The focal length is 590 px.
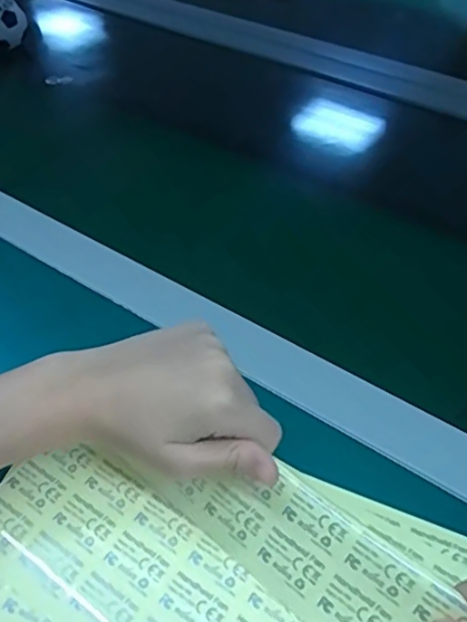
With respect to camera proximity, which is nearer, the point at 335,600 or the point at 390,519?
the point at 335,600

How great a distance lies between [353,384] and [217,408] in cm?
13.6

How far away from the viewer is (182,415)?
27.6 centimetres

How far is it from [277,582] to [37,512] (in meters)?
0.126

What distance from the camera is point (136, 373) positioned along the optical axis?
0.936ft

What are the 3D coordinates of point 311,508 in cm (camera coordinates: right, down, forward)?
(3.7, 9.3, 28.7)

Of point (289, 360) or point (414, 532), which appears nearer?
point (414, 532)

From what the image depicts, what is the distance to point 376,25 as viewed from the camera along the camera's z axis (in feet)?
4.392

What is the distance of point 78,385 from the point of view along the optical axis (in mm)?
287

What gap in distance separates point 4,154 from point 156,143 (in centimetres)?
20.4

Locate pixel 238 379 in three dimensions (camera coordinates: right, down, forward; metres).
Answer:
(0.002, 0.033, 0.288)

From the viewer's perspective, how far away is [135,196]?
31.46 inches

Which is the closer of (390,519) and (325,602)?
(325,602)

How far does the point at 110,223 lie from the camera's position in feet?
2.647

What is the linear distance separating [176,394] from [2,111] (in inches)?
23.99

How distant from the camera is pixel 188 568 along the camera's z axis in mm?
296

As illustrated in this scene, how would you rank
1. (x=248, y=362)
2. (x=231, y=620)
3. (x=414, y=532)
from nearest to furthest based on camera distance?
(x=231, y=620) < (x=414, y=532) < (x=248, y=362)

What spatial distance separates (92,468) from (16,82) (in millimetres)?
569

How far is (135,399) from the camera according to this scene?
0.280 metres

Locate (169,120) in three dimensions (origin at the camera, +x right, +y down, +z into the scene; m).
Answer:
(-0.086, -0.254, 0.764)

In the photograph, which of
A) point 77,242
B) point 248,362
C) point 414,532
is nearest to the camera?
point 414,532

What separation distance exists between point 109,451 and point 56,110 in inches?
21.62

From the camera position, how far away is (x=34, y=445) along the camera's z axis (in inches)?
11.13
